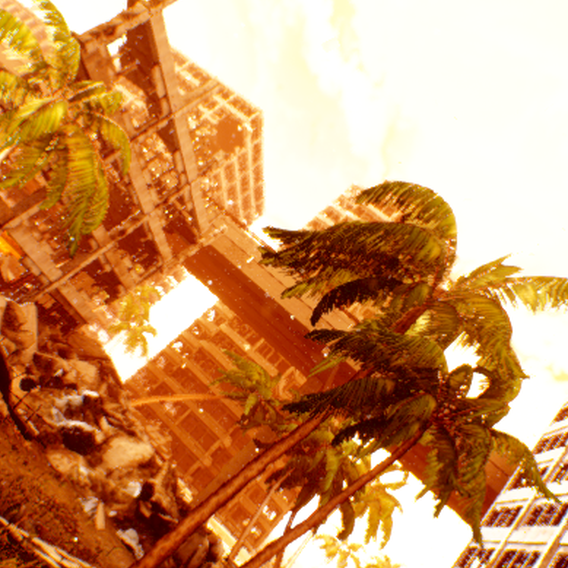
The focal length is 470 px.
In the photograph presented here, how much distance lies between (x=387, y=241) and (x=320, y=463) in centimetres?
2220

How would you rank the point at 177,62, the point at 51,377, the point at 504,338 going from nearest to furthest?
the point at 504,338, the point at 51,377, the point at 177,62

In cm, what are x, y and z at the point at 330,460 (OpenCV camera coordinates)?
(286, 1081, 2786)

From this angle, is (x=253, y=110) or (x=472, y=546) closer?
(x=472, y=546)

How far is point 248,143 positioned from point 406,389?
227 feet

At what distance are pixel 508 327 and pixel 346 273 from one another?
15.5 feet

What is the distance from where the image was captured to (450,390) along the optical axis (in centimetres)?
944

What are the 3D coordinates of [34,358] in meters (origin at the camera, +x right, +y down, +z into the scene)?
(-11.50, 3.48, 21.55)

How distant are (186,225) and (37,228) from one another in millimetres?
12137

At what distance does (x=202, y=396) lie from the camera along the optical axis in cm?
3278

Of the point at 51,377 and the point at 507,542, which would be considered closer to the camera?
the point at 51,377

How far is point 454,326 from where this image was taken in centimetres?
1032

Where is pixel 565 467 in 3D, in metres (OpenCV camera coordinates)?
(16.89, 11.06, 27.17)

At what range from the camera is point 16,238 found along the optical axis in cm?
2077

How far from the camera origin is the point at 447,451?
8480 millimetres

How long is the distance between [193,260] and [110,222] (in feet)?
55.1

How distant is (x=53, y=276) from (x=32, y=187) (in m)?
10.7

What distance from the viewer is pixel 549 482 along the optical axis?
25365 mm

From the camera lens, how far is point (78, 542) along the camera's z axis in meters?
10.5

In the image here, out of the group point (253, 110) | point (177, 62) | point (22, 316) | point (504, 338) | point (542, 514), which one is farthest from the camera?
point (177, 62)

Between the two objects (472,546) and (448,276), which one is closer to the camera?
(472,546)

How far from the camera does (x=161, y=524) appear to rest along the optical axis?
1389 cm

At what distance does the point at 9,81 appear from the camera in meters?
12.4
